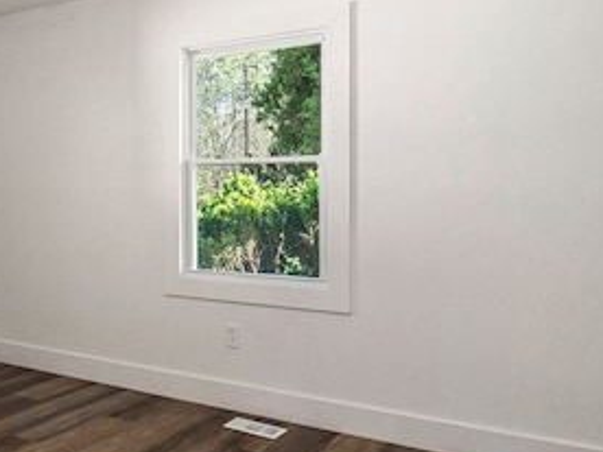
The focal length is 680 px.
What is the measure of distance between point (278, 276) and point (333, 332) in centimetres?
45

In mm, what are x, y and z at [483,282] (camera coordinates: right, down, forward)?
(808, 253, 3392)

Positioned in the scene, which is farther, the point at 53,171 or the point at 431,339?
the point at 53,171

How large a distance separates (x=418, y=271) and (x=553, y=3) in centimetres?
135

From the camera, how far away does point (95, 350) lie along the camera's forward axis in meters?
4.33

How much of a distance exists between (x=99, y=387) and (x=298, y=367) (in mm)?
1345

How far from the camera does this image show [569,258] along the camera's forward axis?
325cm

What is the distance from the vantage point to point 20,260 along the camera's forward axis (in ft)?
15.0

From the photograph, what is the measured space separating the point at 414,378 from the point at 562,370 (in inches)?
25.2

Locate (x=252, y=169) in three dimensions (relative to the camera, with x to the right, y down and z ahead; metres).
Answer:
(-0.30, -0.33, 3.94)

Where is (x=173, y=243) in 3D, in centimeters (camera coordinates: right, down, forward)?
(-78, 11, 404)

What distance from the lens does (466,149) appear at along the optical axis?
3.39 m

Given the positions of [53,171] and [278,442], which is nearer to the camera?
[278,442]

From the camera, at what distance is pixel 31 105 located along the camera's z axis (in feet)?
14.7

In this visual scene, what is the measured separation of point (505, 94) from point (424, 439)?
1675 millimetres

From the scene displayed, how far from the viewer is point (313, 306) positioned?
3.70 meters

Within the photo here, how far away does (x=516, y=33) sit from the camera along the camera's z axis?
327 centimetres

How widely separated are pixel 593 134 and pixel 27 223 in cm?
345

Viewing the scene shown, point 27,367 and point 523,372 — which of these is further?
point 27,367

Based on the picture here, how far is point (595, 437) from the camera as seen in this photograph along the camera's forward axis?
10.7ft

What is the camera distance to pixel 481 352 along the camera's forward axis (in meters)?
3.41
